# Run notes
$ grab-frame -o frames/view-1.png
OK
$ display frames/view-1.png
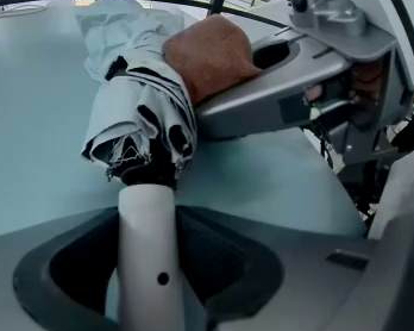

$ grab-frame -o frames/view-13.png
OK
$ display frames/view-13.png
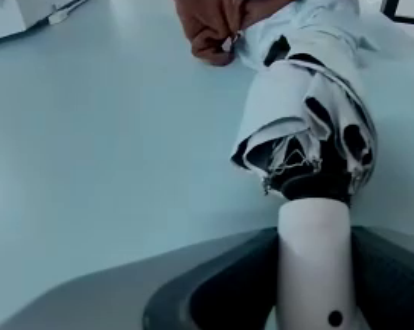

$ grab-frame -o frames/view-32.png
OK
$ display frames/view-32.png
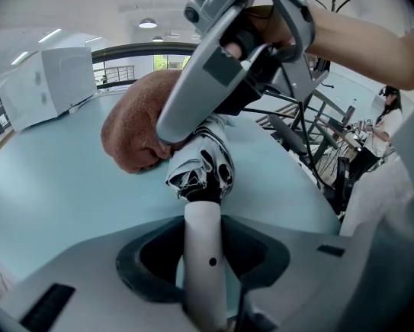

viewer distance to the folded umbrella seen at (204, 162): 9.5 centimeters
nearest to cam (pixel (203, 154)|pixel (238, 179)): pixel (203, 154)
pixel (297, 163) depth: 21.0 centimeters
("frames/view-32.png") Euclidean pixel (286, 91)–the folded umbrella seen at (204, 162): 10.1 centimeters
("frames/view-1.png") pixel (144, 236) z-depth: 8.7 centimeters
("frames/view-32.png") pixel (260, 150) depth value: 22.2 centimeters
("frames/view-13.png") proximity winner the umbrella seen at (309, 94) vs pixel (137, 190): the umbrella seen at (309, 94)
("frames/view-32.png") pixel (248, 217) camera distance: 12.4 centimeters
